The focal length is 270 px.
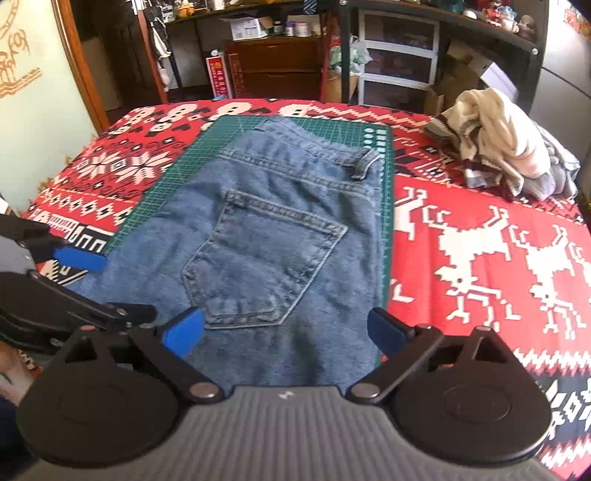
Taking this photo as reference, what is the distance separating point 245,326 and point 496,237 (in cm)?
26.5

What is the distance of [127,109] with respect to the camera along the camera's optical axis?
2.049 m

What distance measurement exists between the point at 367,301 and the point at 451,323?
0.076 meters

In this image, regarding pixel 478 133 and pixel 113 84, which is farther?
pixel 113 84

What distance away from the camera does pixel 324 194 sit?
0.825 ft

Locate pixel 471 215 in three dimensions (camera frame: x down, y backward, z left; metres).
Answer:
(-0.032, -0.254, -0.207)

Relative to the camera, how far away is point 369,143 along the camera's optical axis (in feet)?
1.157

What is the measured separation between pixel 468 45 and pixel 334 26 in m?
0.720

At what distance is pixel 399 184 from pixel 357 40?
1.388 m

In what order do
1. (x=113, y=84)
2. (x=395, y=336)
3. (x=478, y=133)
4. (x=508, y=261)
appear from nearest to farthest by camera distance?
(x=395, y=336) < (x=508, y=261) < (x=478, y=133) < (x=113, y=84)

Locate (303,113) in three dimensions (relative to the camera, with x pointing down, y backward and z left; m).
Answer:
(-0.227, -0.440, -0.034)

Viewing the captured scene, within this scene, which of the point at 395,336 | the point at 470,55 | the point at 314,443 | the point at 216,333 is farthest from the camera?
the point at 470,55

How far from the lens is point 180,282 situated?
0.219 meters

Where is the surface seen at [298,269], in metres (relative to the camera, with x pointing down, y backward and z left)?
(0.020, -0.213, -0.011)

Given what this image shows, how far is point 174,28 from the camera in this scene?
146.5 centimetres

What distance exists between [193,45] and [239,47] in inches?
26.53

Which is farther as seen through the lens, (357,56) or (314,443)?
(357,56)

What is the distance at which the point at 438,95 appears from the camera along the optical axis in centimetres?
109.9

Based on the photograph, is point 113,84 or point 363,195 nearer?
point 363,195

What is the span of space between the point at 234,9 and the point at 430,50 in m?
1.099

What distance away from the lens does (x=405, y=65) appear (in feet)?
3.941

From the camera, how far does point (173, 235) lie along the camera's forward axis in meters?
0.252

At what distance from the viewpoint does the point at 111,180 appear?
0.369 meters
